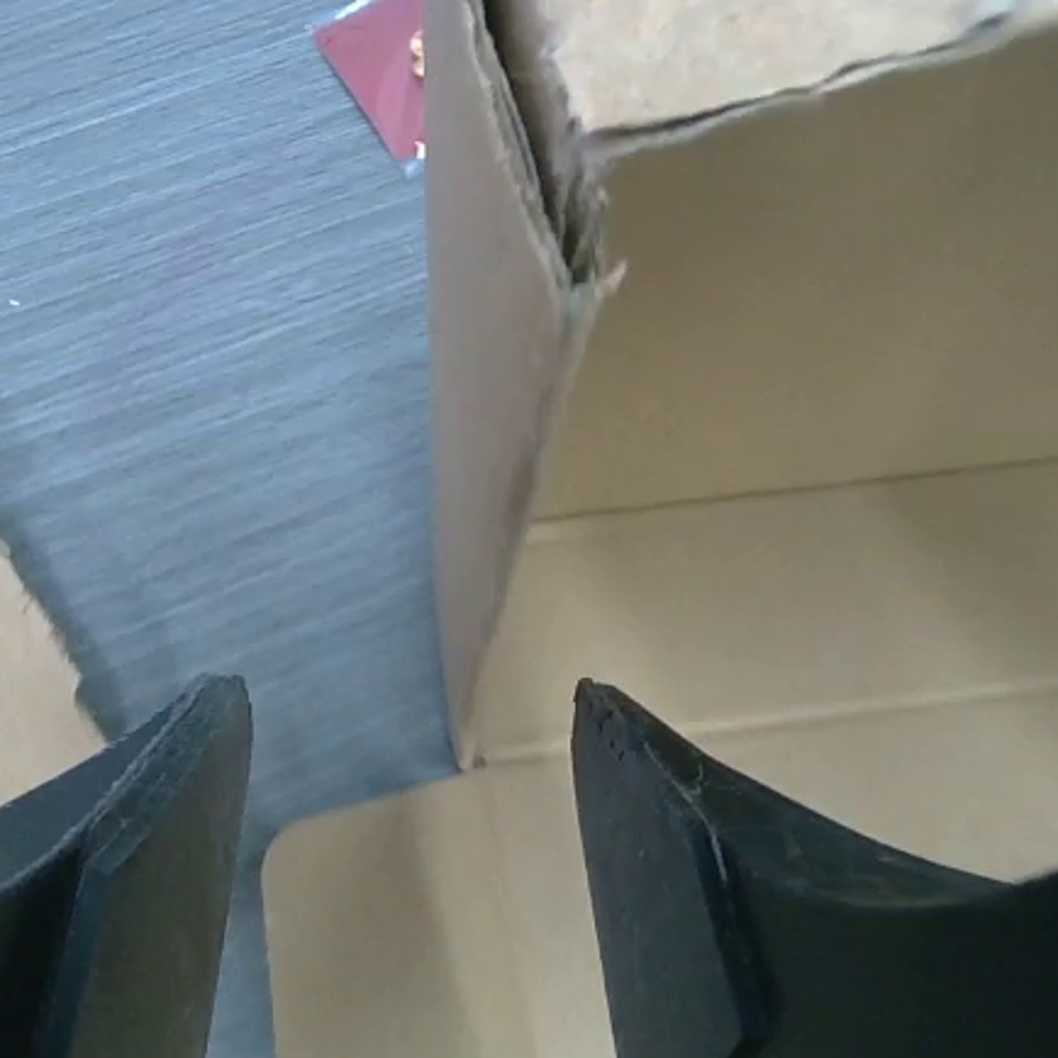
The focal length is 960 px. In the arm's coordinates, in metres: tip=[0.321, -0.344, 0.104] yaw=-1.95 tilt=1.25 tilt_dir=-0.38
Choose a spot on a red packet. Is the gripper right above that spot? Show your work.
Red packet: at (371, 42)
Spot straight below the gripper: (410, 795)
Error right in the picture ≈ -0.013 m
Error up in the picture ≈ 0.230 m
Picture right, in the arm's axes = (cos(yaw), sin(yaw)) = (cos(-1.95), sin(-1.95)) = (-0.370, -0.929)
Picture up, in the arm's axes = (-sin(yaw), cos(yaw)) = (0.929, -0.370)
Move = error right · picture right + error up · picture up = -0.013 · (-0.370, -0.929) + 0.230 · (0.929, -0.370) = (0.218, -0.073) m
Goal = tip + move = (0.321, -0.344) + (0.218, -0.073) = (0.539, -0.417) m
Length of the move = √(0.218² + (-0.073)²) = 0.230 m
Lined up (within 0.02 m)? 0.230 ≥ 0.02, so no
